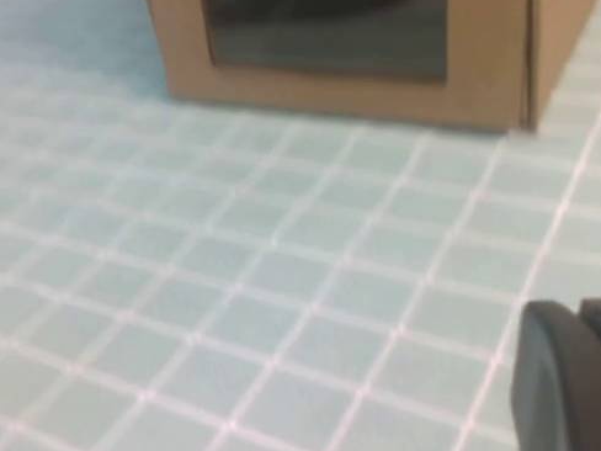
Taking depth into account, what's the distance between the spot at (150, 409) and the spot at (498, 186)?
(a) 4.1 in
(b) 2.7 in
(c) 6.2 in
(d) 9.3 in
(d)
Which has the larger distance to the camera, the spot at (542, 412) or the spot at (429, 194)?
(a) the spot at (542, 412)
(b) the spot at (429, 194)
(b)
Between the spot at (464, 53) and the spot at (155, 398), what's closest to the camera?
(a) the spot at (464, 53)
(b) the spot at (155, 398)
(b)
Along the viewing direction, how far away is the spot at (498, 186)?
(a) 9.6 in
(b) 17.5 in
(b)
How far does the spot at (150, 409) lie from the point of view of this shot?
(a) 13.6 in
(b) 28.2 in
(a)
